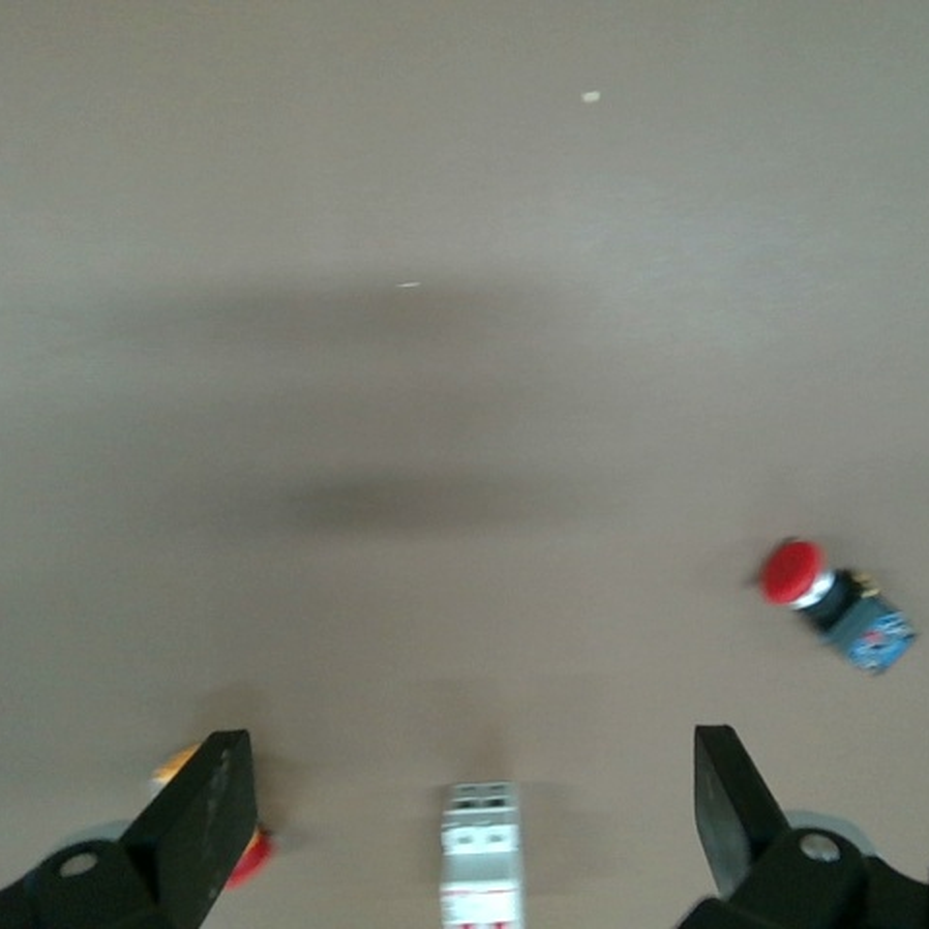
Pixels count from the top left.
Tell the distance of the fingers tips to the white circuit breaker at (482, 846). A rough figure will do.
11 in.
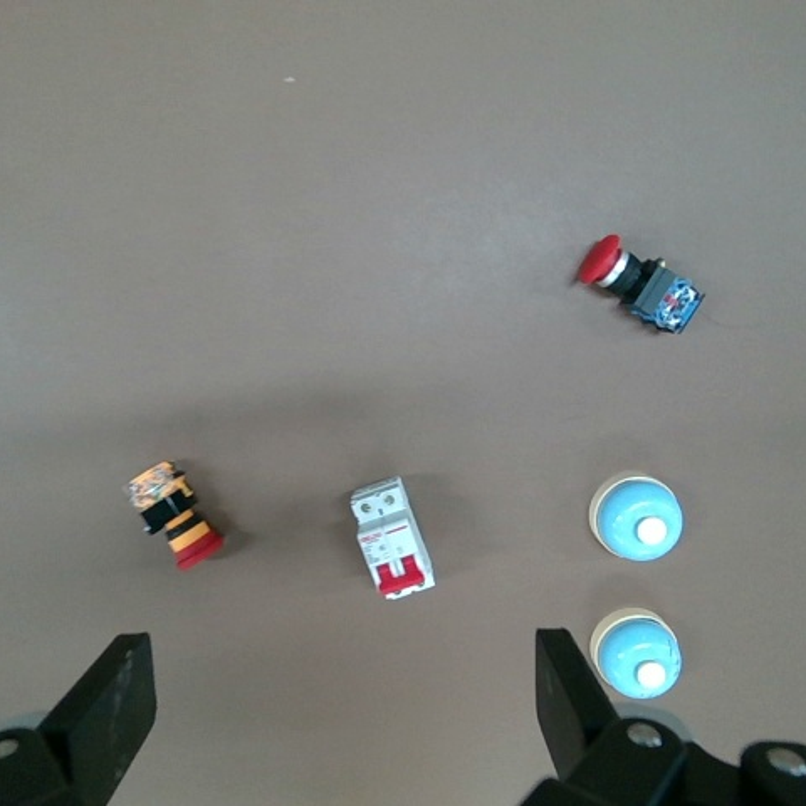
Tell the distance of the fingers tips to the light-blue bell at (635, 512). A rough figure will do.
14 in.
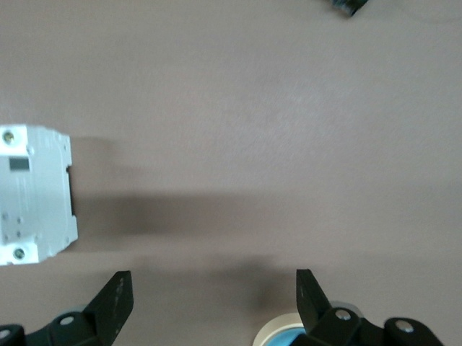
Tell the distance of the fingers tips to the white circuit breaker at (37, 218). A rough figure will do.
4 in.
